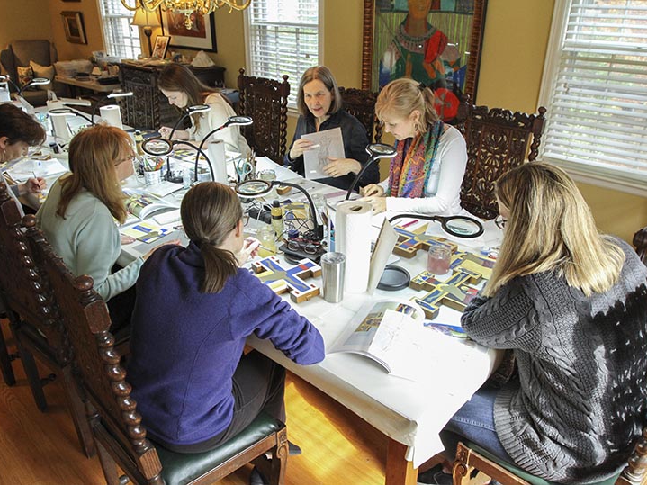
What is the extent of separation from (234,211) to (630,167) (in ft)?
7.89

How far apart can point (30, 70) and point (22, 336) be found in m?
6.34

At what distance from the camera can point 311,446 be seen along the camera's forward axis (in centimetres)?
195

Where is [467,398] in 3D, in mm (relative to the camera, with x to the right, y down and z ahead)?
(367, 398, 1305)

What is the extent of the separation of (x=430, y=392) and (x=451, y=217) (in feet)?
3.20

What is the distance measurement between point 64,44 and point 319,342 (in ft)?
26.4

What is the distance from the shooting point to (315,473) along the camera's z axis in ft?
6.04

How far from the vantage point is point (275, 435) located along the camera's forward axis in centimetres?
150

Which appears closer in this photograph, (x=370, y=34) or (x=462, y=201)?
(x=462, y=201)

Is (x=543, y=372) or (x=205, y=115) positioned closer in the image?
(x=543, y=372)

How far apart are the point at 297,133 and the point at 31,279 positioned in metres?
1.91

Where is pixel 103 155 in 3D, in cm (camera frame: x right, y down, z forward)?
(-77, -31, 176)

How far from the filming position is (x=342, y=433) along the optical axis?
6.61 feet

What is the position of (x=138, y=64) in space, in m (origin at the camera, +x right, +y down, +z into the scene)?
(-2.00, -1.93, 5.45)

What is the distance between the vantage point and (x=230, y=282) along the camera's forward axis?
4.06 feet

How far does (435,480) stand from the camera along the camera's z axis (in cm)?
173

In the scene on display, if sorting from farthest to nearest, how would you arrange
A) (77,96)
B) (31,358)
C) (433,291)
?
(77,96), (31,358), (433,291)

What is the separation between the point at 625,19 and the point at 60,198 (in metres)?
2.79

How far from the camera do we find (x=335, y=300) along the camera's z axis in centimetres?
159

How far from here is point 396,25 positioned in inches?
138

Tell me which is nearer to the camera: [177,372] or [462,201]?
[177,372]

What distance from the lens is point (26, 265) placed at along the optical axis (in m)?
1.50

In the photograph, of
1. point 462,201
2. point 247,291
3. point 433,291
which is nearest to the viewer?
point 247,291
